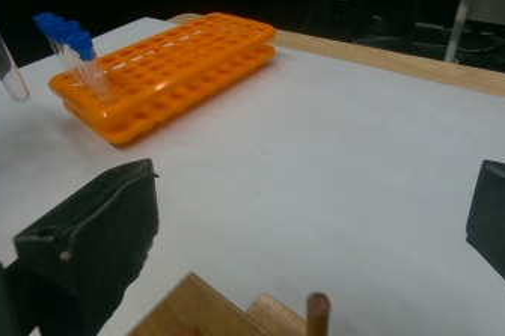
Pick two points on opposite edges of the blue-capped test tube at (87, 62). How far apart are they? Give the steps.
Actual span ≈ 5.7 cm
Edges: (76, 34), (102, 98)
Span in the image = sqrt((102 - 76)^2 + (98 - 34)^2) = 69 px
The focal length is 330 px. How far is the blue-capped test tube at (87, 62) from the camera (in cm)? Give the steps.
Distance = focal length * actual span / span in the image = 330 * 5.7 / 69 = 27.3 cm
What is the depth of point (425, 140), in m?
0.302
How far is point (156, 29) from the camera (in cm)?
57.4
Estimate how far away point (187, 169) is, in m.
0.298
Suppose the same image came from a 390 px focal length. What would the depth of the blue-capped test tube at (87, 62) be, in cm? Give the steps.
Distance = focal length * actual span / span in the image = 390 * 5.7 / 69 = 32.2 cm
